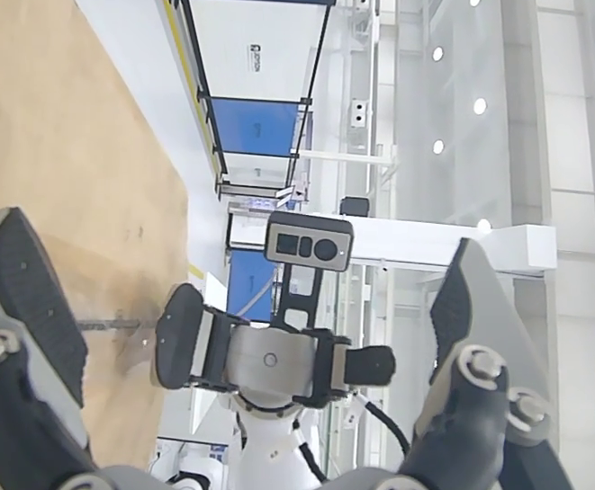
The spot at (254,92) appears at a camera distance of 432 cm.
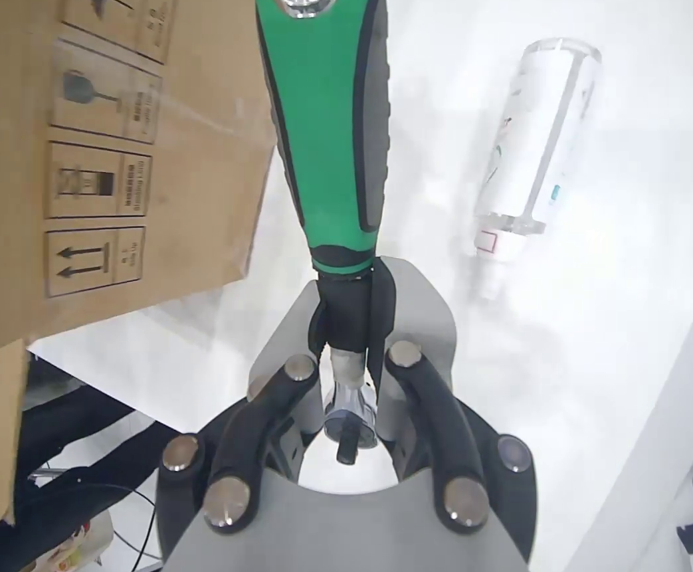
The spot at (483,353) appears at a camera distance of 23 cm.
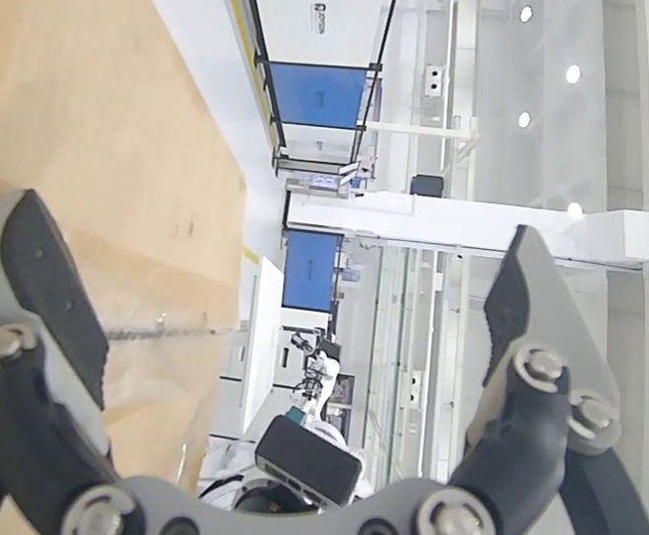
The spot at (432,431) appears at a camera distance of 869 cm.
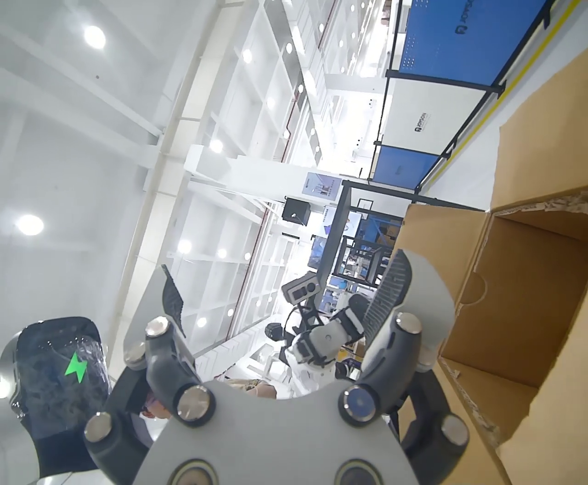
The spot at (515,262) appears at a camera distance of 29 cm.
